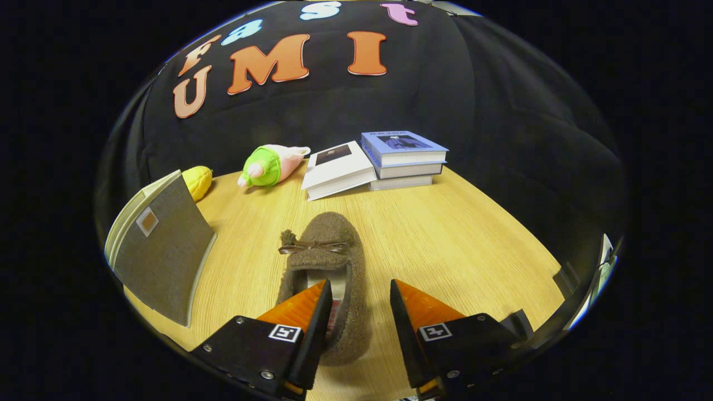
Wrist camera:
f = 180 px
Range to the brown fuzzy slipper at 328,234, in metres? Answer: 0.206 metres.
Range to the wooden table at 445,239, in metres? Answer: 0.273 metres.
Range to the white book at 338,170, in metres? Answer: 0.399 metres.
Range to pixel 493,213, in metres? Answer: 0.323 metres.
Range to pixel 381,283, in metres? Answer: 0.213 metres.
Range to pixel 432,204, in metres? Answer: 0.362 metres.
